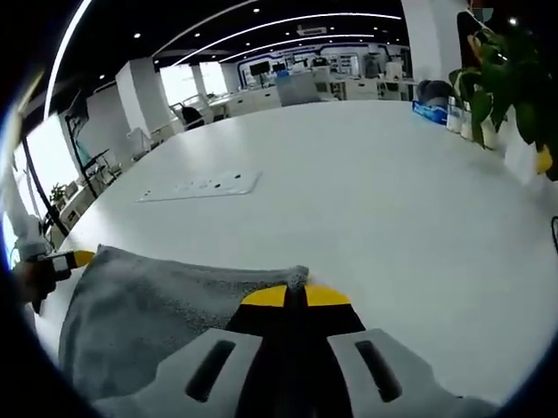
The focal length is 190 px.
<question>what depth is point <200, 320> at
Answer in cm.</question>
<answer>9.9 centimeters</answer>
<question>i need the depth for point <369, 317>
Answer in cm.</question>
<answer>9.5 centimeters</answer>
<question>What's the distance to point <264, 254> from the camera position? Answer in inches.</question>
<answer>6.1 inches</answer>
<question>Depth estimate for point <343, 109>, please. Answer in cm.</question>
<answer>49.6 centimeters</answer>
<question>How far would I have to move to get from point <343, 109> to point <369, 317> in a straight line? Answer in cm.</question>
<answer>56.6 centimeters</answer>
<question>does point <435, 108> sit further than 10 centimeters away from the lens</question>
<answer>Yes</answer>
